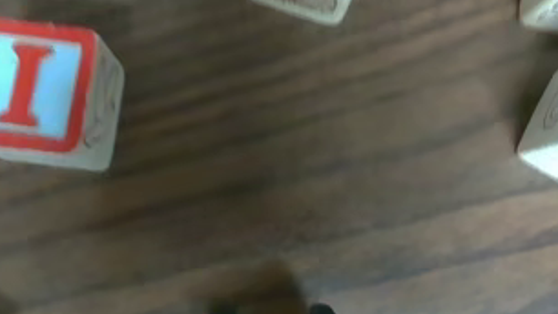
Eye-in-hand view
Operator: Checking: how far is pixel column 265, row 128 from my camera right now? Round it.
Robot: 17 cm
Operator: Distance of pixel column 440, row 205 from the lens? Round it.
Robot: 16 cm
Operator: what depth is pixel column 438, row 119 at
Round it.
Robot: 17 cm
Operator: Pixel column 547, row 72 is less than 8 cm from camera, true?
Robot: no
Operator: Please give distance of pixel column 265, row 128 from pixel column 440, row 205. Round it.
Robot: 5 cm
